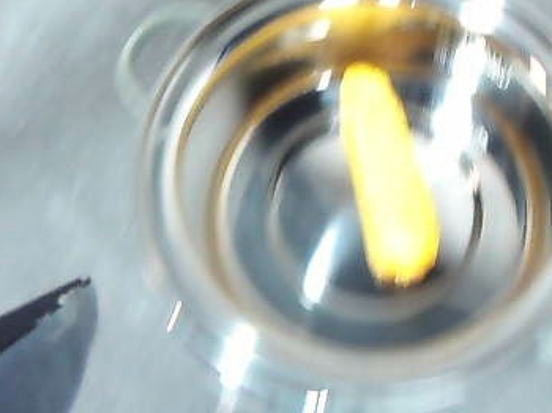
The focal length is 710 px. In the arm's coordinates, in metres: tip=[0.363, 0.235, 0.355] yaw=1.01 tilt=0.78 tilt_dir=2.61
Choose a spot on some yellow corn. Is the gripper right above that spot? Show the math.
Yellow corn: at (387, 171)
Spot straight below the gripper: (363, 396)
Error right in the picture ≈ 0.012 m
Error up in the picture ≈ 0.121 m
Picture right, in the arm's axes = (cos(yaw), sin(yaw)) = (cos(1.01), sin(1.01)) = (0.532, 0.847)
Picture up, in the arm's axes = (-sin(yaw), cos(yaw)) = (-0.847, 0.532)
Move = error right · picture right + error up · picture up = 0.012 · (0.532, 0.847) + 0.121 · (-0.847, 0.532) = (-0.096, 0.075) m
Goal = tip + move = (0.363, 0.235) + (-0.096, 0.075) = (0.267, 0.310) m
Distance to move = √((-0.096)² + 0.075²) = 0.122 m
Lined up (within 0.02 m)? 0.122 ≥ 0.02, so no
